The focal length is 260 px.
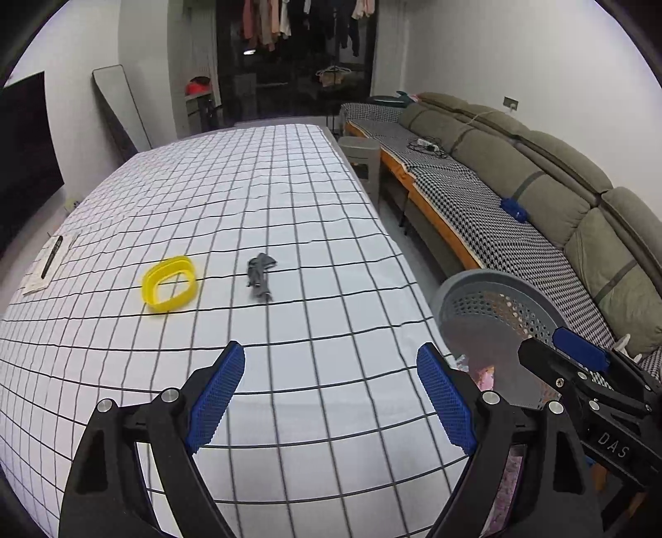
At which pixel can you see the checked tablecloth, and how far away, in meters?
[257,207], 0.388 meters

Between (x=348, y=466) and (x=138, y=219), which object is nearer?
(x=348, y=466)

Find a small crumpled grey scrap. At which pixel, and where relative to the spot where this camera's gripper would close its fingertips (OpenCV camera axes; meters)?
(260,275), offset (-0.077, -0.036, 0.138)

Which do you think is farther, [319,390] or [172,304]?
[172,304]

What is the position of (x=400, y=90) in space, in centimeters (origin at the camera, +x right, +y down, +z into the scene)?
(102.0, -277.2, 291.7)

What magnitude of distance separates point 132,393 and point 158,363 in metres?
0.044

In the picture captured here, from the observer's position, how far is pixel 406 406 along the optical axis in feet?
0.596

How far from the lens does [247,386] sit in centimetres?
19.1

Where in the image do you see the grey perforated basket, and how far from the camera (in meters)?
(476,286), 0.351 meters

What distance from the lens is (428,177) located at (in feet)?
3.977

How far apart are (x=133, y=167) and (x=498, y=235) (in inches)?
56.18

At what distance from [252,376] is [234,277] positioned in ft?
0.411

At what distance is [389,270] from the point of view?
0.964ft

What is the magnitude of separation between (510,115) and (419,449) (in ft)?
7.774

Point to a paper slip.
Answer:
[50, 259]

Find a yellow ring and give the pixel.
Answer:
(169, 284)

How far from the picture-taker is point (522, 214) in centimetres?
102.7

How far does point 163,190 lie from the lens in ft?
1.494

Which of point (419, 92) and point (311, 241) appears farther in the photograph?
point (419, 92)

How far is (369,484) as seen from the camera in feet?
0.451

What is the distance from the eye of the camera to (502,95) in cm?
136.8

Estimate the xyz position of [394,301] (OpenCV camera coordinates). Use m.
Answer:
(0.066, 0.026, 0.261)
